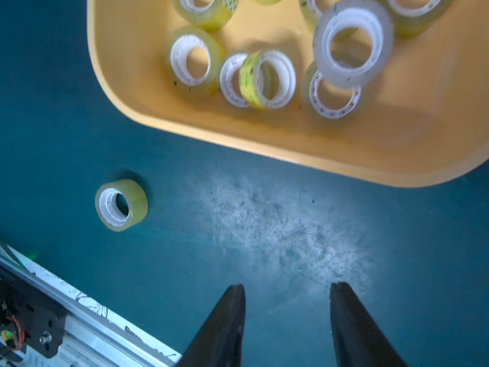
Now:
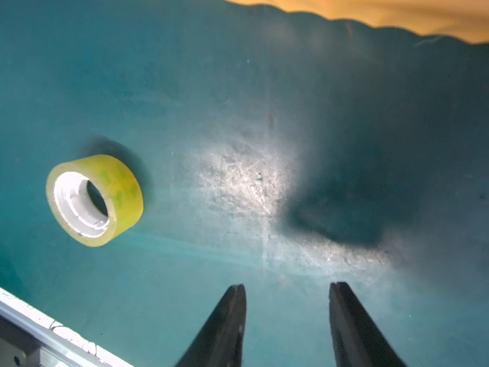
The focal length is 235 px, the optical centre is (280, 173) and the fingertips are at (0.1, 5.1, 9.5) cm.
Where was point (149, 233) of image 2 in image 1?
[150, 226]
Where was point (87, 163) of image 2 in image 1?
[120, 183]
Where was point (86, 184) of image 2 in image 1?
[116, 195]
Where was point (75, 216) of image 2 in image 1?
[108, 214]
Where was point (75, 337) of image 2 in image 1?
[94, 304]
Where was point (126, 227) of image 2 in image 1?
[137, 221]
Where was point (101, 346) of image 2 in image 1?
[110, 309]
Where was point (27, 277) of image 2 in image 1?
[67, 259]
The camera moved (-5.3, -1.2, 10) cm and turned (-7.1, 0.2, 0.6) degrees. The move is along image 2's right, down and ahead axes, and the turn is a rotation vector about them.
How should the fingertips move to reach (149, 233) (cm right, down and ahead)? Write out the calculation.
Match in image 1: (150, 226)
Lens distortion: small
Corrected for the turn = (150, 226) rotated by (7.1, -0.2, -0.6) degrees = (152, 197)
Shift in y = 197 - 233 = -36 px
Pixels from centre = 197 - 173 = 24 px
Depth = (focal length * move down - pixels from centre * move ahead) / shift = (235 * (-1.2) - 24 * 10) / (-36) = (-282 - 240) / (-36) = -522 / (-36) = 14.5 cm
Right of the camera: about -8.1 cm
Down from the camera: about 3.5 cm
From the fingertips = (right, down, depth) - fingertips = (-8.1, 3.5, 14.5) - (0.1, 5.1, 9.5) = (-8.2, -1.6, 5.0) cm
Between the fingers? no
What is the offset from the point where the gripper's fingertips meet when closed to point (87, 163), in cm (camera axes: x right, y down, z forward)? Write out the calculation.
Match in image 1: (120, 183)
Lens distortion: small
Corrected for the turn = (120, 183) rotated by (7.1, -0.2, -0.6) degrees = (118, 156)
Shift in x = 118 - 87 = 31 px
Pixels from centre = 118 - 280 = -162 px
Depth = (focal length * move right - pixels from centre * move ahead) / shift = (235 * (-5.3) - (-162) * 10) / 31 = (-1245.5 - (-1620)) / 31 = 374.5 / 31 = 12.1 cm
Right of the camera = (x - centre x) * depth / focal length = (87 - 280) * 12.1 / 235 = -9.9 cm
Down from the camera = (y - centre y) * depth / focal length = (163 - 173) * 12.1 / 235 = -0.5 cm
From the fingertips = (right, down, depth) - fingertips = (-9.9, -0.5, 12.1) - (0.1, 5.1, 9.5) = (-10.0, -5.6, 2.6) cm
Between the fingers? no
